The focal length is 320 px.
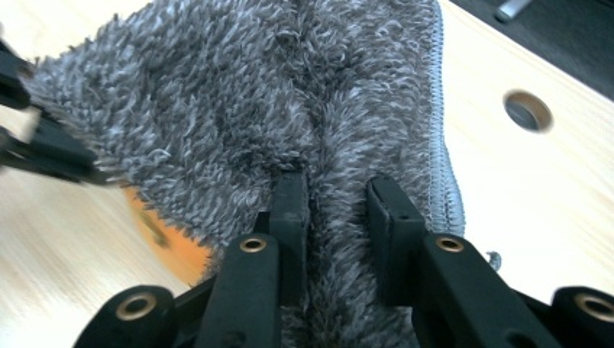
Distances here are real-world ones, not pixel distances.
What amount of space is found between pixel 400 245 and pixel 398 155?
0.096ft

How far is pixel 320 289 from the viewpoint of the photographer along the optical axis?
8.2cm

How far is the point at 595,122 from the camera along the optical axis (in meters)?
0.314

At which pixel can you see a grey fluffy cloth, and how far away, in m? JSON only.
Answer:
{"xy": [275, 108], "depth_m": 0.093}

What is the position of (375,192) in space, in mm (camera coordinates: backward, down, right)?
(-84, 5, 18)

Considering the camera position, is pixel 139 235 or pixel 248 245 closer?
pixel 248 245

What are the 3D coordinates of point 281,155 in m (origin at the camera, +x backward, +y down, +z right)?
(-0.091, -0.005, -0.007)

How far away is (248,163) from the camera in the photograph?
91 millimetres

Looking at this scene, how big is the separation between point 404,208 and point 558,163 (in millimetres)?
294

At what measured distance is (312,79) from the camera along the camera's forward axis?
3.85 inches

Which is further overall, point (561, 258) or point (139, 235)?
point (561, 258)

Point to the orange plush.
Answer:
(162, 238)

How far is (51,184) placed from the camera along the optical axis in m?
0.217

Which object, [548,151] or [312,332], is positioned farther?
[548,151]

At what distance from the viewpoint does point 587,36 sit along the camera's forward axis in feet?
4.497

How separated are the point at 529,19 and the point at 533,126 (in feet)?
4.719

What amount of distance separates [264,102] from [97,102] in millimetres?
43

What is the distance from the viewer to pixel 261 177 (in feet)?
0.299

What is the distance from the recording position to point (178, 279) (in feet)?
0.665
